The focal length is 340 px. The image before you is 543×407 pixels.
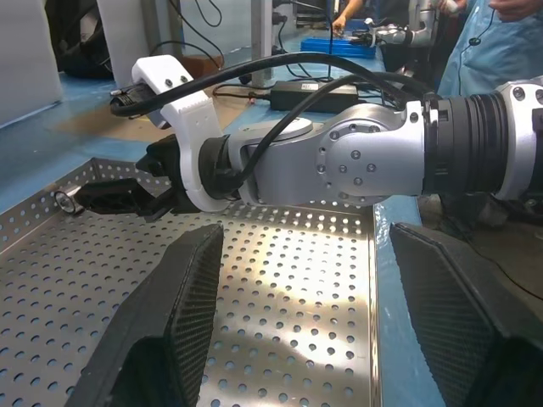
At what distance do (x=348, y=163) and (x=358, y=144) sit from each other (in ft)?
0.042

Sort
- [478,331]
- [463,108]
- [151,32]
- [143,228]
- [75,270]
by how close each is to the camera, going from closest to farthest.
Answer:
[478,331] → [463,108] → [75,270] → [143,228] → [151,32]

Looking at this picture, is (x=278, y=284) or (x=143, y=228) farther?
(x=143, y=228)

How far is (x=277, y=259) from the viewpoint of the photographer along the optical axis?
35.3 cm

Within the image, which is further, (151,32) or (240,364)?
(151,32)

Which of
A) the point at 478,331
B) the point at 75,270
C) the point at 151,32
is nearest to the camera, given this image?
the point at 478,331

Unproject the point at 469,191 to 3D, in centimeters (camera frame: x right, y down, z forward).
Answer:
(11.8, -0.9, 19.7)

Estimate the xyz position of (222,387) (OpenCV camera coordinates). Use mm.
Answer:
(-35, 131, 237)

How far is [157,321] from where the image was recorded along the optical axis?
6.3 centimetres

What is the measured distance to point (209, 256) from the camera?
90 mm

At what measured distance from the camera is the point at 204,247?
8.7 cm

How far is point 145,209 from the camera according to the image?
0.836 feet

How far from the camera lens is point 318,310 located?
0.964ft

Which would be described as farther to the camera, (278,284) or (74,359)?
(278,284)

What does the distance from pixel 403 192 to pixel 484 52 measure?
3.878 ft

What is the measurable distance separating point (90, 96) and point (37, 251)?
2.148ft

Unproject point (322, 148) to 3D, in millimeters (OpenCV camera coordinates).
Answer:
(32, -36, 211)

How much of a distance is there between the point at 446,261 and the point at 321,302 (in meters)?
0.239

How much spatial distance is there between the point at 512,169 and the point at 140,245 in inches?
13.43

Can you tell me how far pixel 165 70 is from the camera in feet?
0.789

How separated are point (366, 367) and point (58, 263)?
1.030ft

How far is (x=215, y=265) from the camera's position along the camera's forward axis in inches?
3.81

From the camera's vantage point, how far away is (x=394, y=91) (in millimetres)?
218
